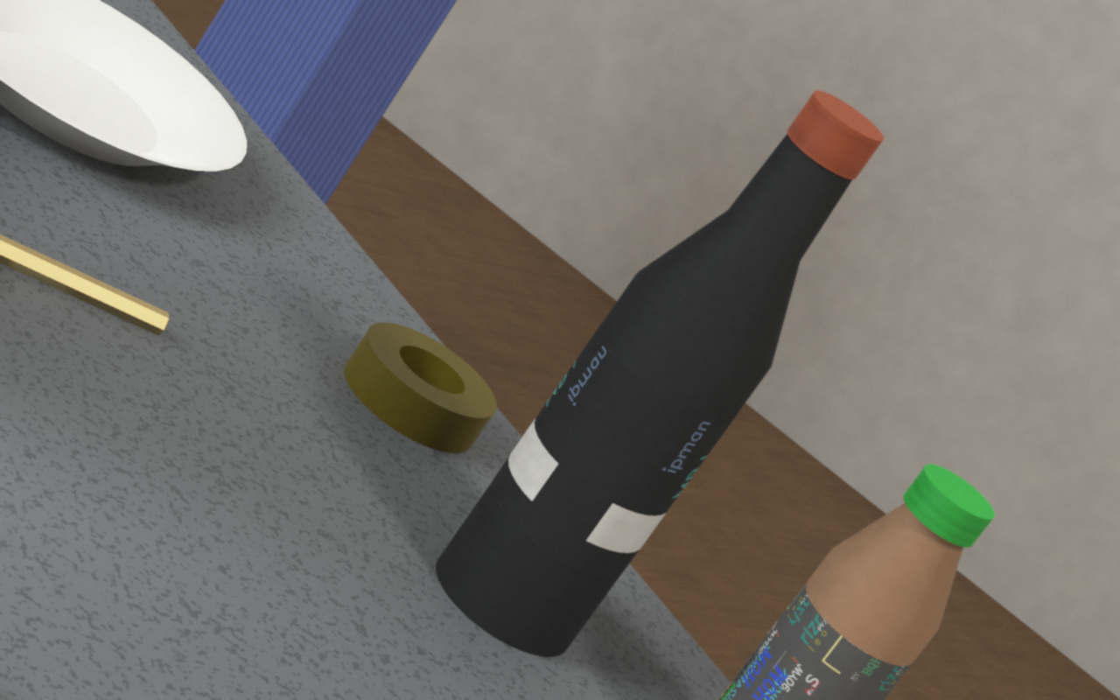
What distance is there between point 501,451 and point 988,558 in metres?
2.942

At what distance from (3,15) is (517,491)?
381 mm

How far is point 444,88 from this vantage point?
428.6 cm

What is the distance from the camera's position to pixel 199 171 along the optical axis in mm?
1302

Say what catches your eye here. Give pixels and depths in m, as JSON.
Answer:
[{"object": "bottle", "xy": [870, 600], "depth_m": 1.022}]

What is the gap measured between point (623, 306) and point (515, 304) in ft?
9.611

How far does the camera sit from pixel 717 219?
105.4cm

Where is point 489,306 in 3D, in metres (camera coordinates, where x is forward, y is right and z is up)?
(3.920, -0.094, 0.058)

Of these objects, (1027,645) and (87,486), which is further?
(1027,645)

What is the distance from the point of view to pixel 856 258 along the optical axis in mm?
4104

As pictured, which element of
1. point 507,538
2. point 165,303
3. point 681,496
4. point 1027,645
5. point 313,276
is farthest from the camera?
point 1027,645

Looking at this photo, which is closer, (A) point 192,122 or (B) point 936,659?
(A) point 192,122

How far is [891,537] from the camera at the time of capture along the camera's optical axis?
1.026 m

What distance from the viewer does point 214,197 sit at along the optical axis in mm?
1288

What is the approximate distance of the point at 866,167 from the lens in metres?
4.080

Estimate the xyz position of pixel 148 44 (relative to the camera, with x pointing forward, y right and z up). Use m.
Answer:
(1.343, -0.189, 0.140)

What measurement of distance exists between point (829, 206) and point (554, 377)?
9.193ft

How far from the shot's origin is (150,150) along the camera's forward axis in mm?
1279
